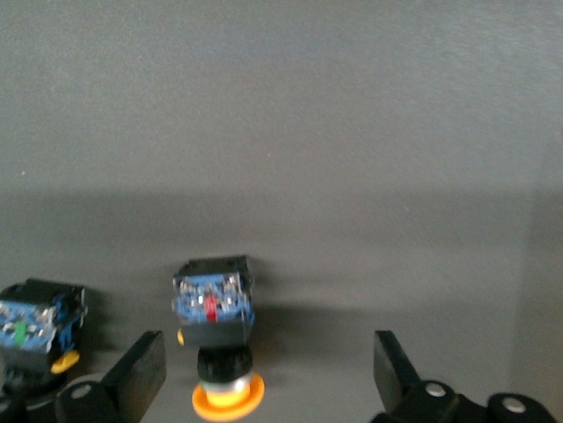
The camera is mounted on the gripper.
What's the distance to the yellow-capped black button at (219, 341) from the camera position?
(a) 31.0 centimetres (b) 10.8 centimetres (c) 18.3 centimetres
(c)
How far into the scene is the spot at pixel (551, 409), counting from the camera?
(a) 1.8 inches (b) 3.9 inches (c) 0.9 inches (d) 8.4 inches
(d)
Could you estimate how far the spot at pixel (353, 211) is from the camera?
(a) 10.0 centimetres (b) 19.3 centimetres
(b)
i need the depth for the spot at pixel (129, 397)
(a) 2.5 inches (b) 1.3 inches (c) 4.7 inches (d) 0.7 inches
(c)
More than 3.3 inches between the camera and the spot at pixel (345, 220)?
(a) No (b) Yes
(b)
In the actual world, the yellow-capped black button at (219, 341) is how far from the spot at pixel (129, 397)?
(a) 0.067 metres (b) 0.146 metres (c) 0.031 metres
(a)
